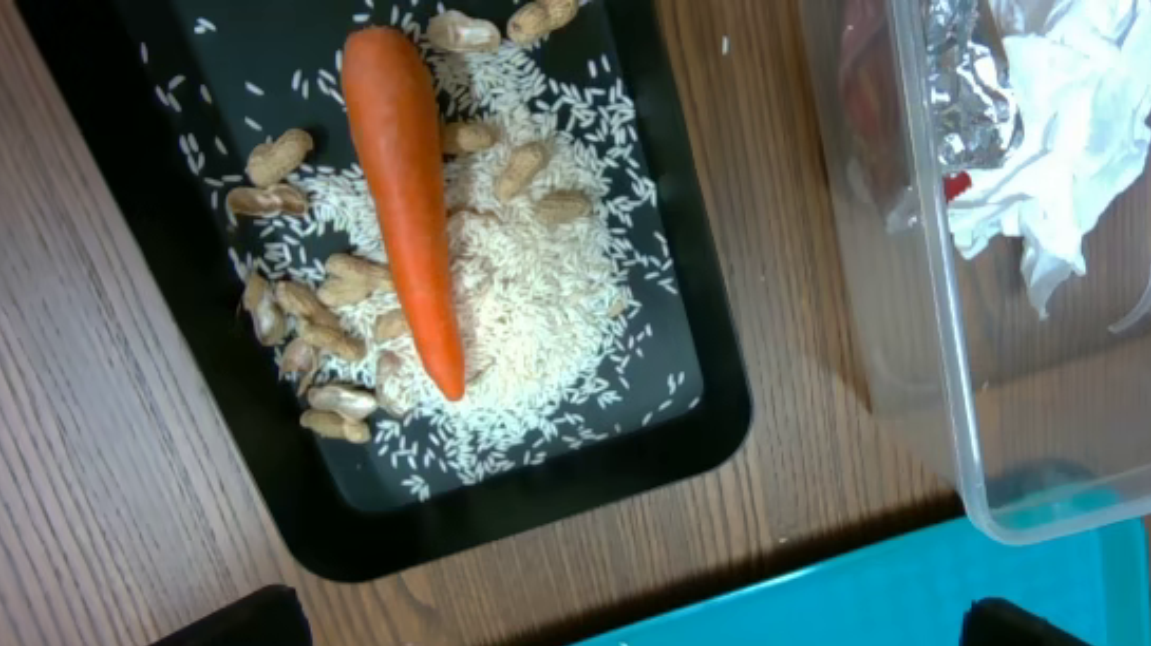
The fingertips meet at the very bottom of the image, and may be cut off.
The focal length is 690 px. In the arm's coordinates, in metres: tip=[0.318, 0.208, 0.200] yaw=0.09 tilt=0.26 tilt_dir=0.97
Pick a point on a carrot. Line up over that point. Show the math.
Carrot: at (387, 77)
Going straight down, the gripper lands at: (555, 342)
Offset right in the image: about -0.054 m
Offset up in the image: about 0.097 m
Image right, in the arm's axes = (cos(yaw), sin(yaw)) = (cos(0.09), sin(0.09)) = (0.996, 0.090)
Image up, in the arm's axes = (-sin(yaw), cos(yaw)) = (-0.090, 0.996)
Move = offset right * image right + offset up * image up = -0.054 * (0.996, 0.090) + 0.097 * (-0.090, 0.996) = (-0.063, 0.092) m
Goal = tip + move = (0.318, 0.208) + (-0.063, 0.092) = (0.255, 0.300) m
Length of the move = sqrt((-0.063)^2 + 0.092^2) = 0.112 m
Lined up to begin with (within 0.02 m)? 0.112 >= 0.02, so no
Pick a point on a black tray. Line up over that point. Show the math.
Black tray: at (360, 535)
Going straight down, the gripper lands at: (555, 342)
Offset right in the image: about -0.085 m
Offset up in the image: about -0.081 m
Image right, in the arm's axes = (cos(yaw), sin(yaw)) = (cos(0.09), sin(0.09)) = (0.996, 0.090)
Image up, in the arm's axes = (-sin(yaw), cos(yaw)) = (-0.090, 0.996)
Move = offset right * image right + offset up * image up = -0.085 * (0.996, 0.090) + (-0.081) * (-0.090, 0.996) = (-0.077, -0.088) m
Goal = tip + move = (0.318, 0.208) + (-0.077, -0.088) = (0.241, 0.120) m
Length of the move = sqrt((-0.077)^2 + (-0.088)^2) = 0.117 m
Lined up to begin with (within 0.02 m)? 0.117 >= 0.02, so no
